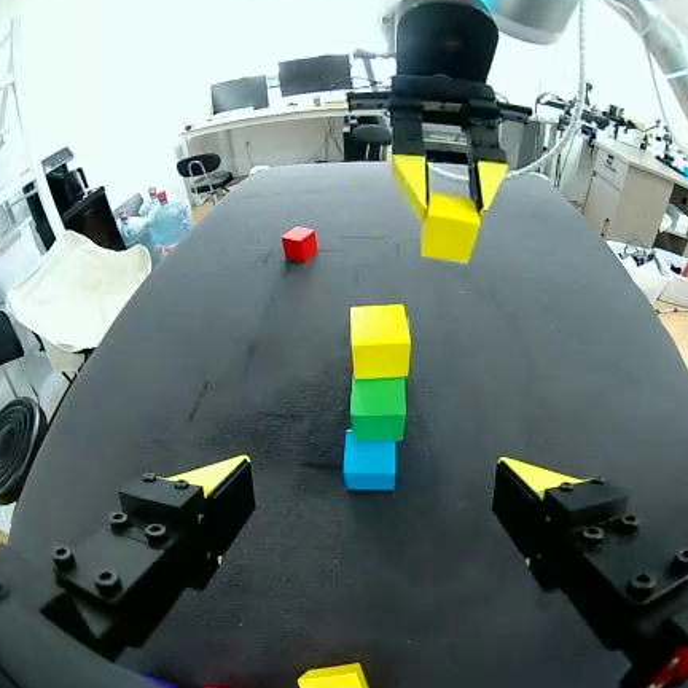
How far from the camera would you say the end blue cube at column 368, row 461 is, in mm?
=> Somewhere near 188 mm.
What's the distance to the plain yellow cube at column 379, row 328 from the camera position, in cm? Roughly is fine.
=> I'd estimate 18 cm.
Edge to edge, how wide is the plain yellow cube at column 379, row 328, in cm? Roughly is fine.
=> It measures about 3 cm.
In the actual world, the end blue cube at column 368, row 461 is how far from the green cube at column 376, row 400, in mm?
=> About 37 mm, straight-line.
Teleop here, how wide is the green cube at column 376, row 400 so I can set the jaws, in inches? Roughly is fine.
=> Maybe 1 in.
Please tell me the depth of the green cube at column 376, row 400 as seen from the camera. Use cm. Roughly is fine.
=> Roughly 19 cm from the viewpoint.
